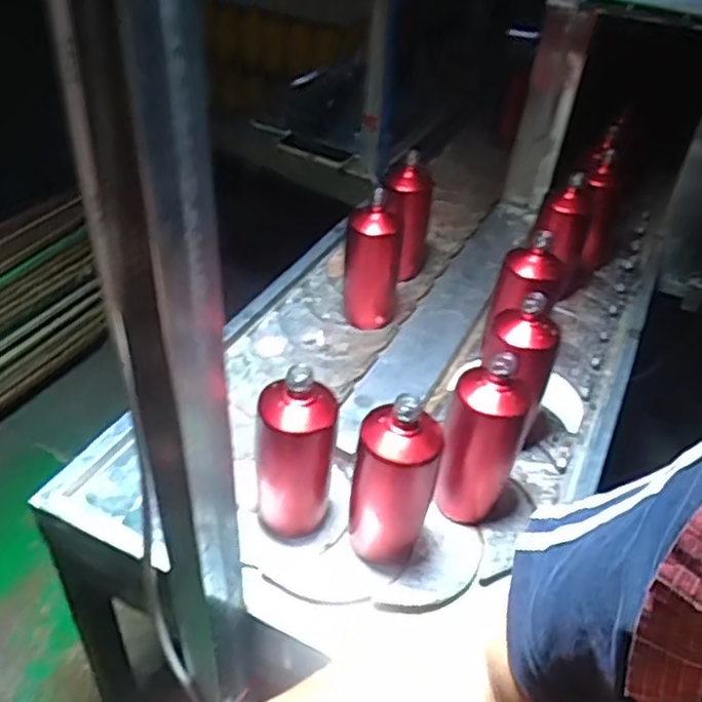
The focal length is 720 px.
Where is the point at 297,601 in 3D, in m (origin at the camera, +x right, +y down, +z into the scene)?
(-0.054, 0.251, 0.716)

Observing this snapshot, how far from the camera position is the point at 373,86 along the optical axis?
1434 mm

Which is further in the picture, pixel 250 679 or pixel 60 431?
pixel 60 431

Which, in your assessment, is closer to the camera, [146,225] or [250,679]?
[146,225]

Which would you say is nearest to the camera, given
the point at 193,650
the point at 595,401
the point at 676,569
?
the point at 676,569

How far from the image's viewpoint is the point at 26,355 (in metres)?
1.60

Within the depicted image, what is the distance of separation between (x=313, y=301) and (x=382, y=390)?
0.24 metres

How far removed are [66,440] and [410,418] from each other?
1307mm

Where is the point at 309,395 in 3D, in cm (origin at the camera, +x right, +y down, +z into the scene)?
(-4.0, 4.3, 69.3)

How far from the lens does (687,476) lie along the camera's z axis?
0.831 ft

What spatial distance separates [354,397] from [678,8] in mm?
886

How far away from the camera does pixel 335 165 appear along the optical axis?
155.0cm

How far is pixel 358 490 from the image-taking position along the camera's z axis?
0.73 meters

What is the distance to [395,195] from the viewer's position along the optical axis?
1093 millimetres

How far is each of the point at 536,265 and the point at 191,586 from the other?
0.58 metres

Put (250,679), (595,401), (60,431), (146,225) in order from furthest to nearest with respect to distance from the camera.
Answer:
(60,431), (595,401), (250,679), (146,225)

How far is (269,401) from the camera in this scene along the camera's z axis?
68.6 centimetres

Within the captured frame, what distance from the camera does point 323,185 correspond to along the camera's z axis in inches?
63.84

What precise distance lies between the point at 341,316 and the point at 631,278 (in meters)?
0.54

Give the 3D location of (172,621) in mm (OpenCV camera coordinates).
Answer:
(-161, 245, 649)

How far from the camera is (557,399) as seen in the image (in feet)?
3.38

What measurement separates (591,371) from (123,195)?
834mm
